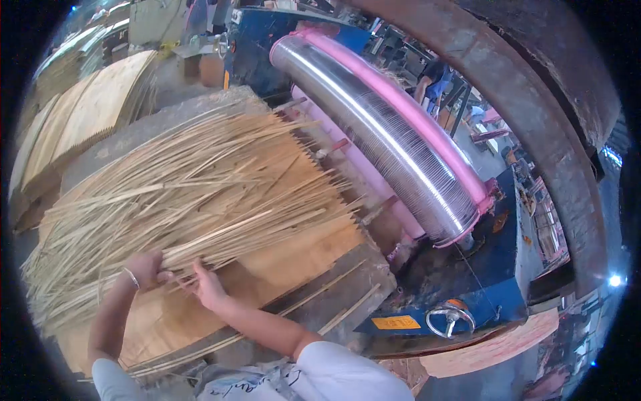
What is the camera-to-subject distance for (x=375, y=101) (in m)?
0.686

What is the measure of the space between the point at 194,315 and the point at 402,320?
721 mm

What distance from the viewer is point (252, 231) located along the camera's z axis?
49.2cm

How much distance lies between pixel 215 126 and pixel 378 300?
2.842ft

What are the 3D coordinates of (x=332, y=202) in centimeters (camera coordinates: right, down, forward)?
(3.3, 0.5, 67.9)

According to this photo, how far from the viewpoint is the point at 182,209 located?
488 millimetres

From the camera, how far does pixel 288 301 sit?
537 mm

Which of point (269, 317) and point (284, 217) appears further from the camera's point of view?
point (284, 217)

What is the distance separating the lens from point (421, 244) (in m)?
1.178

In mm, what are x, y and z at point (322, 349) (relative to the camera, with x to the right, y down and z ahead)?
(-2, 278, 312)

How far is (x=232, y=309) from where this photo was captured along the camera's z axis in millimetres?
391

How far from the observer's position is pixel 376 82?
72.0 cm

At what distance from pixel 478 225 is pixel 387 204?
42.4 cm

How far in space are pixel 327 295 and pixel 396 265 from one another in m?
0.720

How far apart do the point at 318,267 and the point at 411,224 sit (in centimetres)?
62.0

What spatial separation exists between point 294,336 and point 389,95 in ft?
2.763

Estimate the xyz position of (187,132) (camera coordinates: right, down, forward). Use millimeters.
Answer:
(-520, -263, 635)

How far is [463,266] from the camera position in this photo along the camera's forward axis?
546 mm

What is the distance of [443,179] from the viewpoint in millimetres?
609
